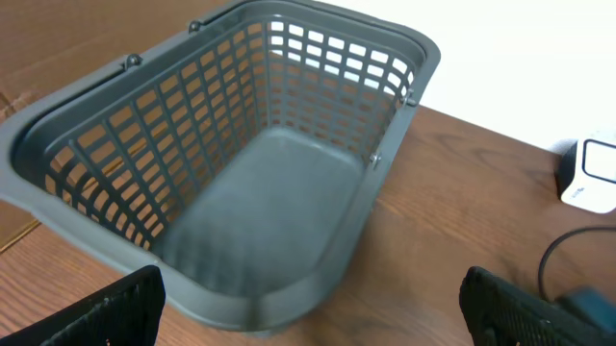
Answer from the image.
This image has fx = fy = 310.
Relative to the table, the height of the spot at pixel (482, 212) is 0.000 m.
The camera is 0.464 m above the table.
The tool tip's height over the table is 0.370 m.
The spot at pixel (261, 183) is 0.023 m above the table.
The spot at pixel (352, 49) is 0.222 m above the table.
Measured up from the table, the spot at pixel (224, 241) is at 0.022 m.
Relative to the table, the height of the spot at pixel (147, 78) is 0.253 m.
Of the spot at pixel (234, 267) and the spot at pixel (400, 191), the spot at pixel (400, 191) is lower.
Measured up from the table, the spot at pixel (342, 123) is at 0.082 m.
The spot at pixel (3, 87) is 0.210 m above the table.
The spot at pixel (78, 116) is 0.260 m above the table.
